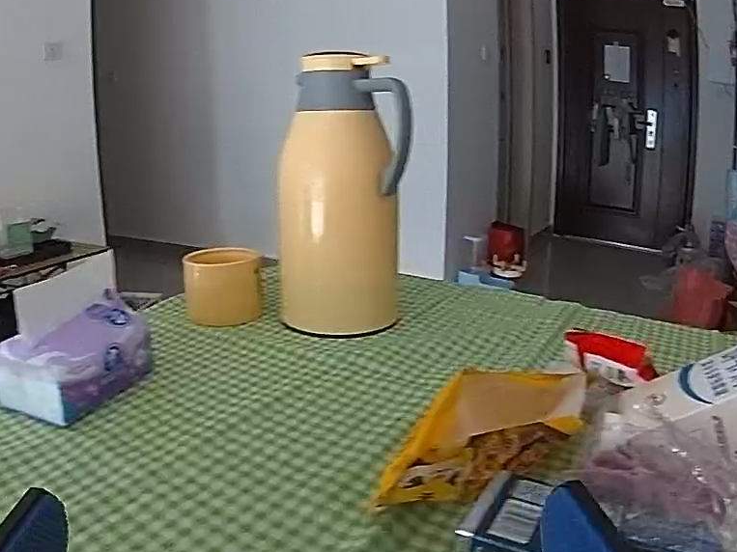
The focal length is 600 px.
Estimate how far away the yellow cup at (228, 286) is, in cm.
72.3
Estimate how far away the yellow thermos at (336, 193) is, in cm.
65.9
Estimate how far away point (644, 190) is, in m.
4.116
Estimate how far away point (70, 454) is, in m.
0.437
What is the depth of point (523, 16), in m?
3.660
